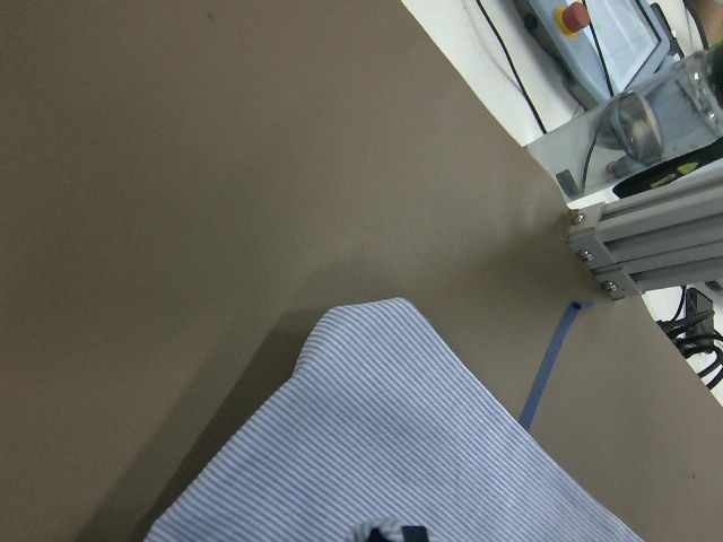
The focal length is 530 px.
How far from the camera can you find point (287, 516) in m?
0.218

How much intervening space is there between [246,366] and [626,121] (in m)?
0.370

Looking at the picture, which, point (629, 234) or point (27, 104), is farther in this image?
point (629, 234)

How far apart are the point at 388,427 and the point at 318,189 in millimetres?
123

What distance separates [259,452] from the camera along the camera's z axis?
0.217 m

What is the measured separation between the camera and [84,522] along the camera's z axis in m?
0.186

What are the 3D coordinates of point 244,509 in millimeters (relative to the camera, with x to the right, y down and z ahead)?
(-47, 94, 210)

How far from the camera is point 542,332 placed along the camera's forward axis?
0.343 meters

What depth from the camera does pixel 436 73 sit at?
0.333 m

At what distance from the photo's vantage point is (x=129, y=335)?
0.675ft

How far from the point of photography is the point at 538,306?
1.131 feet

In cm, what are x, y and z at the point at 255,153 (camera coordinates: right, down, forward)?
(-5.1, -5.8, 25.2)

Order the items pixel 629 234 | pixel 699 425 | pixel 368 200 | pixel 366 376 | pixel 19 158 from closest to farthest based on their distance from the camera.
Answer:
pixel 19 158
pixel 366 376
pixel 368 200
pixel 629 234
pixel 699 425

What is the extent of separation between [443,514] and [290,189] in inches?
6.98

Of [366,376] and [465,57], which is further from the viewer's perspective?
[465,57]

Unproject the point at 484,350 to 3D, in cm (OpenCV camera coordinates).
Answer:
(7.2, 4.5, 31.1)

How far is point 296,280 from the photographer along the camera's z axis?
25.1 centimetres

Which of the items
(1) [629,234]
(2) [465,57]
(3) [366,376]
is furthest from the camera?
(2) [465,57]

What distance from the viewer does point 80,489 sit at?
18.7 cm

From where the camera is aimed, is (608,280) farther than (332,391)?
Yes

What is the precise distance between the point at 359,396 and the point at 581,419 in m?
0.184

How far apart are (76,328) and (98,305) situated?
1.1 centimetres

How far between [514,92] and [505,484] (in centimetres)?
41.3
